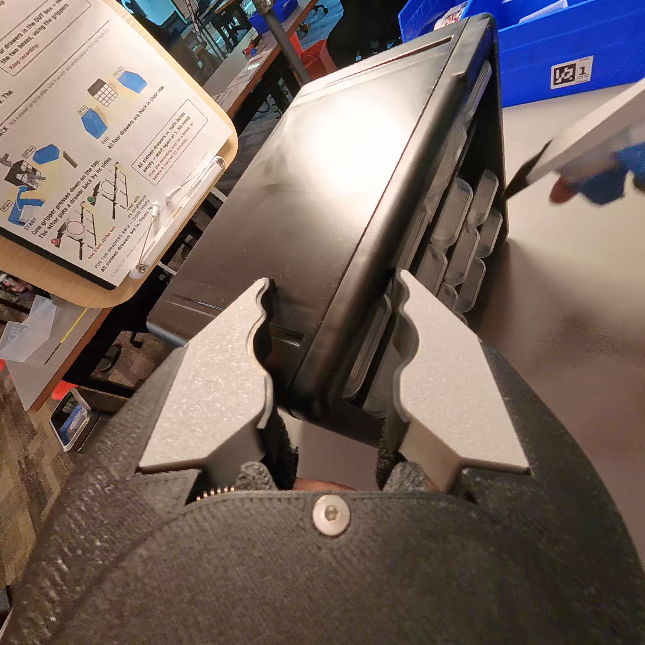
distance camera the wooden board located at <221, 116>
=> 44.9 cm
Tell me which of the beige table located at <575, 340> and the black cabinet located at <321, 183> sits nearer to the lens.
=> the black cabinet
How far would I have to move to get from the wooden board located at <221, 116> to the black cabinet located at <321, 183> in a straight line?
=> 38.5 cm
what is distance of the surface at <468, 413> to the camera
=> 7.2 cm
